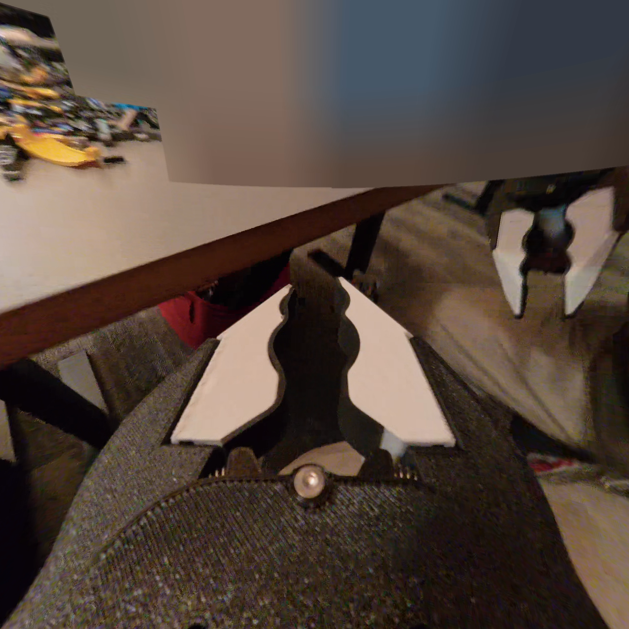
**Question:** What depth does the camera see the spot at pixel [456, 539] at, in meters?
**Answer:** 0.045 m.

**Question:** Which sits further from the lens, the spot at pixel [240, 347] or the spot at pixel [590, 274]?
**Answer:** The spot at pixel [590, 274].

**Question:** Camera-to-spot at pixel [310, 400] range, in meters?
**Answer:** 0.853 m.

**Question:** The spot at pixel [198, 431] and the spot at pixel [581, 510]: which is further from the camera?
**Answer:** The spot at pixel [581, 510].

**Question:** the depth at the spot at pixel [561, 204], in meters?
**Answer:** 0.224 m.

